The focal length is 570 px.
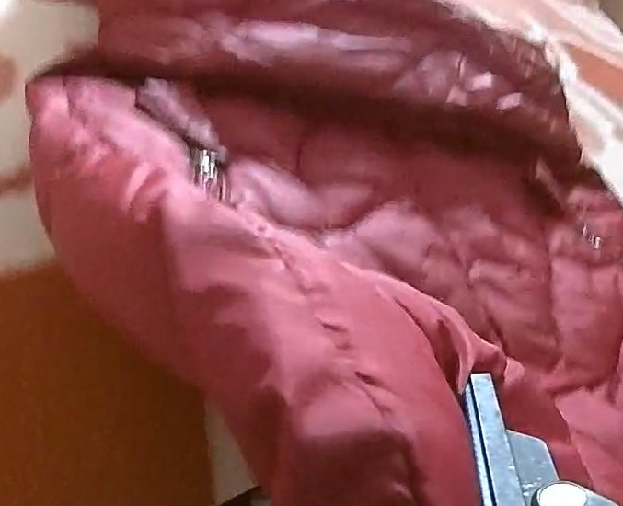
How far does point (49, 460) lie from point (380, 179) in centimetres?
24.0

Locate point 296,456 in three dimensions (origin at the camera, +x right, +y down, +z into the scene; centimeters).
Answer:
(-0.3, 3.0, 8.0)

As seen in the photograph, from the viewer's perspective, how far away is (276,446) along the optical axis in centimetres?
8.5

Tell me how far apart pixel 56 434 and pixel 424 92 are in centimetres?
30.7

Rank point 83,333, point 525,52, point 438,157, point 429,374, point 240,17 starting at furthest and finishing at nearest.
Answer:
point 525,52, point 438,157, point 240,17, point 83,333, point 429,374

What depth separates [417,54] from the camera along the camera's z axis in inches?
15.15

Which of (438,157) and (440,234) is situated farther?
(438,157)

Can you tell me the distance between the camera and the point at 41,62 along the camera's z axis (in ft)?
1.10

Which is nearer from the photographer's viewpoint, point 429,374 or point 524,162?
point 429,374

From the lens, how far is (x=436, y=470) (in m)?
0.08

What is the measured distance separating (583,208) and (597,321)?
13.6 centimetres

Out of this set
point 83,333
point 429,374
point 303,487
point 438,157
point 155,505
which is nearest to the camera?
point 303,487

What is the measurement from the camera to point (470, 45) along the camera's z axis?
16.67 inches

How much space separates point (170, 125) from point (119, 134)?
4.2cm

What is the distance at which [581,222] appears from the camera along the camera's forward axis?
423mm

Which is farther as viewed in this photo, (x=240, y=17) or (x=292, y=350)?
(x=240, y=17)

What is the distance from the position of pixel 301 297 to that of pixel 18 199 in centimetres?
22.9

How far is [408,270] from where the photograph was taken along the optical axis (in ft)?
0.98

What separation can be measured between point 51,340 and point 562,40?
88.4cm

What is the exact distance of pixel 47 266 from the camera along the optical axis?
25.4cm

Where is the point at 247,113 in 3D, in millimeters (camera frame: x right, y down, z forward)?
(-39, -80, 322)

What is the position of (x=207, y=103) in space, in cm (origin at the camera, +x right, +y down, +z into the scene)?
(-6.1, -8.4, 31.1)

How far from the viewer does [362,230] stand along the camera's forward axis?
12.09 inches
